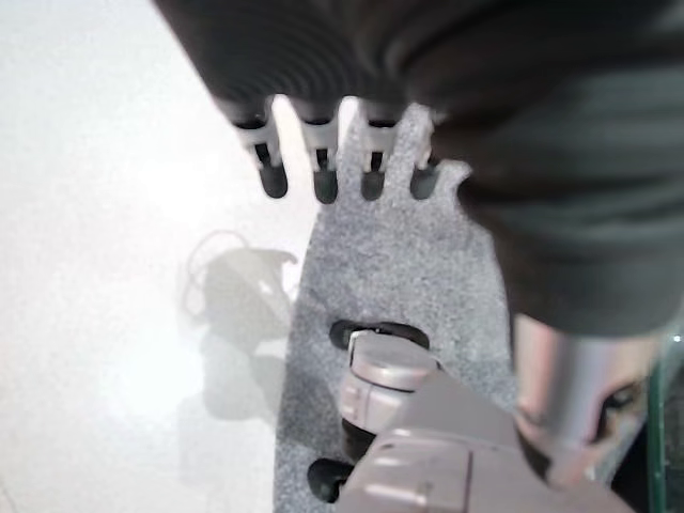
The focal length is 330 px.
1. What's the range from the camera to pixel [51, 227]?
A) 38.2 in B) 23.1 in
B) 23.1 in
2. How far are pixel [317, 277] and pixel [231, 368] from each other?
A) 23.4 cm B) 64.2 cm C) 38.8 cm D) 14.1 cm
A) 23.4 cm
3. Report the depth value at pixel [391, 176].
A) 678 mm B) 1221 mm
A) 678 mm
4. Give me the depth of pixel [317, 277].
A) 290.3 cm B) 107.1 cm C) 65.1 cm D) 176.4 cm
C) 65.1 cm
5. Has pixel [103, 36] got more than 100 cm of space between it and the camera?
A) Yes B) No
B) No
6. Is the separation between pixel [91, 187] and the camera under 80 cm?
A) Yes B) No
A) Yes
